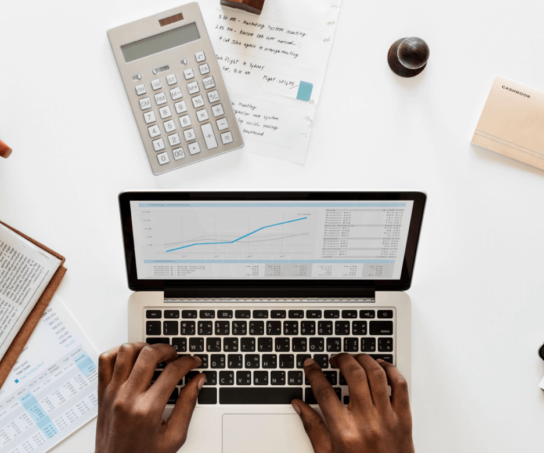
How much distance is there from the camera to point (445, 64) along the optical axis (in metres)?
0.78

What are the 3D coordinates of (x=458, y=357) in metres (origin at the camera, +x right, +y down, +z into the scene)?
(0.30, 0.21, 0.80)

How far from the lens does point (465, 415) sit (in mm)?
796

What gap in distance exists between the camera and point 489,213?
80 cm

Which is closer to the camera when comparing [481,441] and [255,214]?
[255,214]

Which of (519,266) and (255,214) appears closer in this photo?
(255,214)

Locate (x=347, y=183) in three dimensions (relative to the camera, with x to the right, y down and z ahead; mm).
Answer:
(119, -68, 776)

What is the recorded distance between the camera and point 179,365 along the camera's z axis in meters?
0.69

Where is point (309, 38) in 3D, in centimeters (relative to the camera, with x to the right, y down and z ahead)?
(6, -29, 76)

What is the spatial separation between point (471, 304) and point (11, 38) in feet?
2.76

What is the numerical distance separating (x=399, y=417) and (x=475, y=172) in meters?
0.40

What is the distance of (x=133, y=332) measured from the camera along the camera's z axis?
2.35ft

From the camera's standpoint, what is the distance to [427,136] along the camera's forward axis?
0.78 metres

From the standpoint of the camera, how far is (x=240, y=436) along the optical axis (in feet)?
2.38

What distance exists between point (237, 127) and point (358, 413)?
1.51ft

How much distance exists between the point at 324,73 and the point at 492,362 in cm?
54

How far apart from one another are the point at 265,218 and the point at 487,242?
0.38 metres

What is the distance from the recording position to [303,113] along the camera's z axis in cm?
77

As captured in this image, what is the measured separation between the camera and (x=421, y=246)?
2.63ft

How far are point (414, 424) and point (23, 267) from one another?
0.67m
